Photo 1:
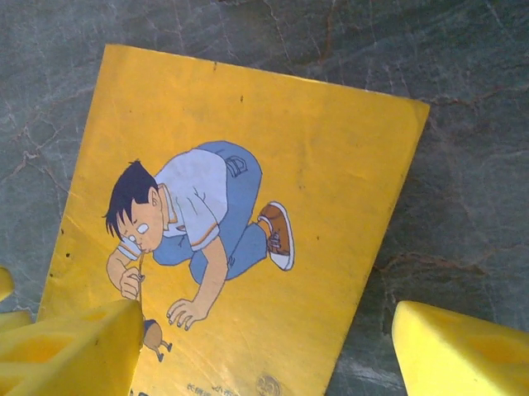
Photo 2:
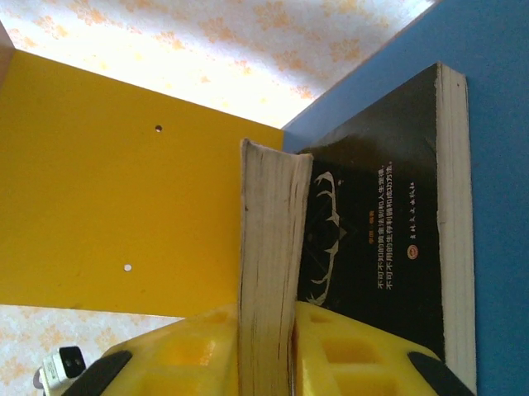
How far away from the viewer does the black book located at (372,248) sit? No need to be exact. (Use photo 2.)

16 centimetres

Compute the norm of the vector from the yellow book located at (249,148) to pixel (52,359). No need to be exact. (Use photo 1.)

8 centimetres

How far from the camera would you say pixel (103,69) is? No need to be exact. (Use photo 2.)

63 centimetres

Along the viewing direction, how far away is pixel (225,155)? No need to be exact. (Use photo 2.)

32 centimetres

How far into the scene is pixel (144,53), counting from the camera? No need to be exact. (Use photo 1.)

14 centimetres

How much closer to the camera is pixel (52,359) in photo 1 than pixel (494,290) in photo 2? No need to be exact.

6 centimetres

